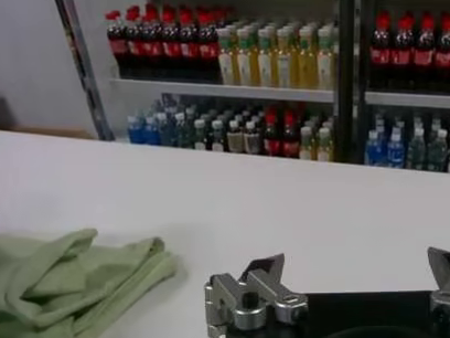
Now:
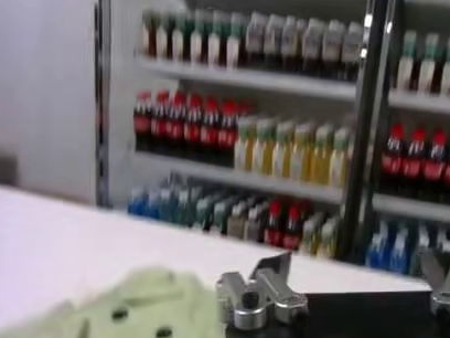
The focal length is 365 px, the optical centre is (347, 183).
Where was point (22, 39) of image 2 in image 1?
out of view
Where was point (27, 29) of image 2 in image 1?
out of view
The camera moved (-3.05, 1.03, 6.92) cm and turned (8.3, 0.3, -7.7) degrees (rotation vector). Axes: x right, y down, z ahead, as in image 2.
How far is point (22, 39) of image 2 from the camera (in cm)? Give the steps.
Same point in image 1: out of view, so can't triangulate
Depth ≈ 197.7 cm
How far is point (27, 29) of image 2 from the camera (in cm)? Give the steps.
Same point in image 1: out of view, so can't triangulate
Depth ≈ 196.5 cm
